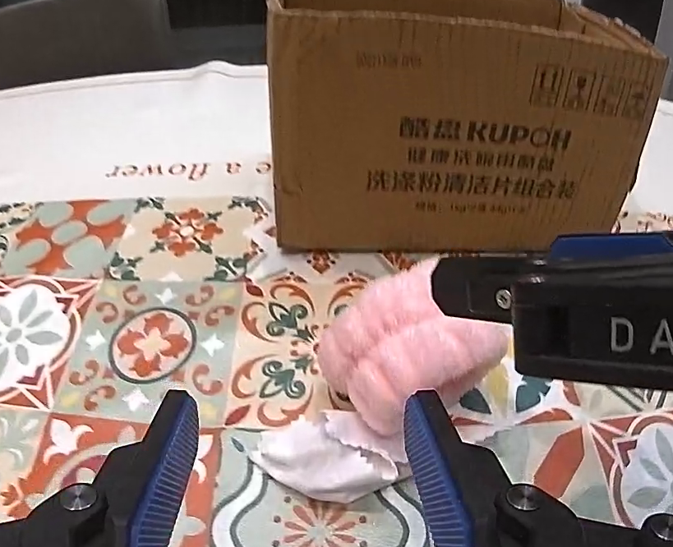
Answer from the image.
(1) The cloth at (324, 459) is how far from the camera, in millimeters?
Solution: Roughly 198 mm from the viewpoint.
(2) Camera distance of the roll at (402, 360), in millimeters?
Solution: Roughly 188 mm from the viewpoint.
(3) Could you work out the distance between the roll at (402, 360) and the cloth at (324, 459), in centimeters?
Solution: Around 5.4 cm, point to point.
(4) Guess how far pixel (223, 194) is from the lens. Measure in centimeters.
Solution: I'd estimate 36.7 cm.
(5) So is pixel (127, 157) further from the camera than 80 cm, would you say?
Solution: No
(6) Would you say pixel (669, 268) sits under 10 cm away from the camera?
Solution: Yes
